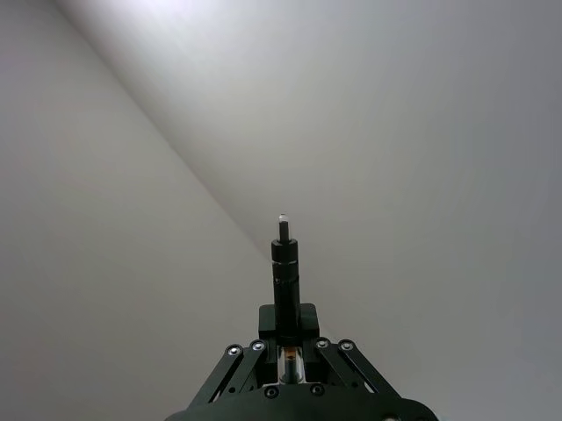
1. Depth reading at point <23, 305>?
59.5 centimetres.
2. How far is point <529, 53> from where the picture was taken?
24.7 centimetres.
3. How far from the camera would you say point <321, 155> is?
47.1 centimetres.
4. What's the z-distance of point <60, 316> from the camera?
61.2 centimetres.
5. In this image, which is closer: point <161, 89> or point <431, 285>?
Point <431, 285>.
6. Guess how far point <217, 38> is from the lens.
44.8 centimetres.
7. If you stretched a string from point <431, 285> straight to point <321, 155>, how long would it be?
23.5 centimetres.
